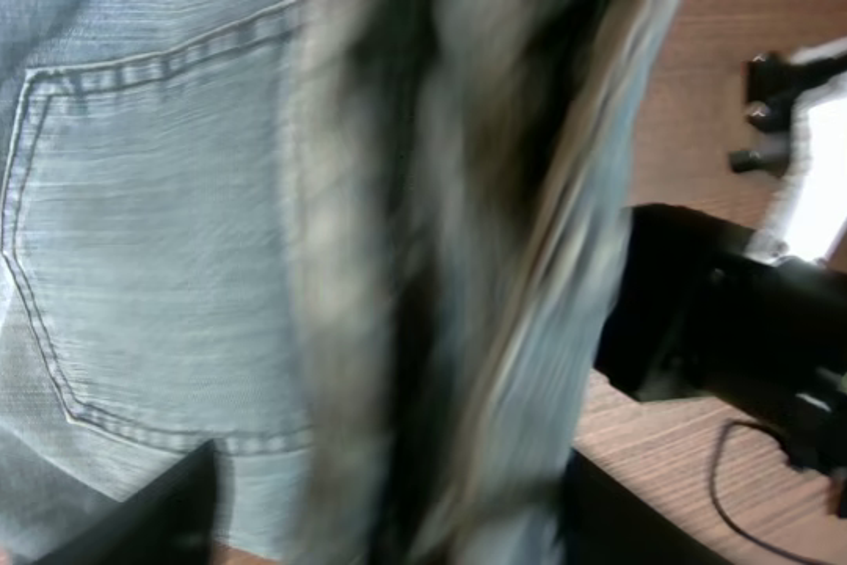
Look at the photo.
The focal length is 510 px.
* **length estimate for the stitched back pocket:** 6 in
